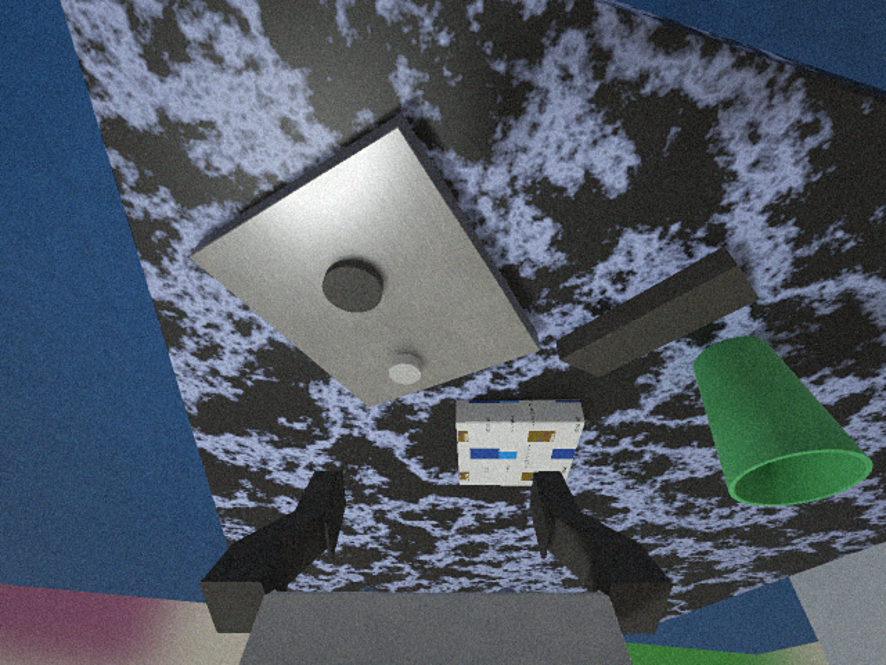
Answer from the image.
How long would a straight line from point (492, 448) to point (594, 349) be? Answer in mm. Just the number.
134
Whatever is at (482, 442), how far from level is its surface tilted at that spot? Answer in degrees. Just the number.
0
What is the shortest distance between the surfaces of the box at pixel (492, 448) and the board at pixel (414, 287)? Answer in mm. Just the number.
43
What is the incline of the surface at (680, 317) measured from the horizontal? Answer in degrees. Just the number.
18
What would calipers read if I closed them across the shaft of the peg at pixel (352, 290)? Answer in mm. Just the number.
35
